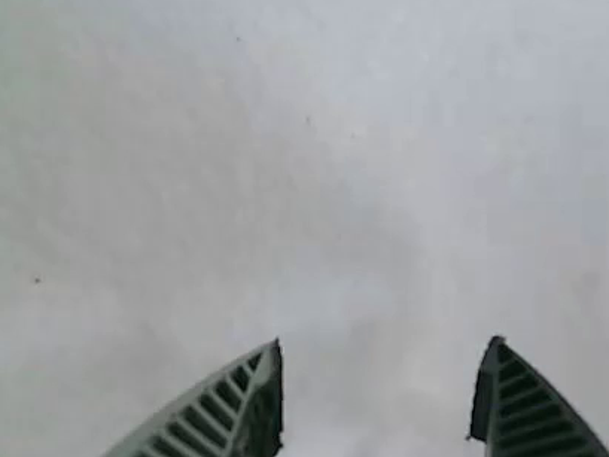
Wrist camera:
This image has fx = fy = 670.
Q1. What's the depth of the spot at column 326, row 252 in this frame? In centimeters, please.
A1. 14.4 cm

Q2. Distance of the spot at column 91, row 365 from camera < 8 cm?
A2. No

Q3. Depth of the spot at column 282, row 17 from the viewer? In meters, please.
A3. 0.145 m

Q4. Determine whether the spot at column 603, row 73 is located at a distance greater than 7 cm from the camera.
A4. Yes

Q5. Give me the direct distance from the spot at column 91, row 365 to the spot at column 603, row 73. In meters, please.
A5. 0.128 m

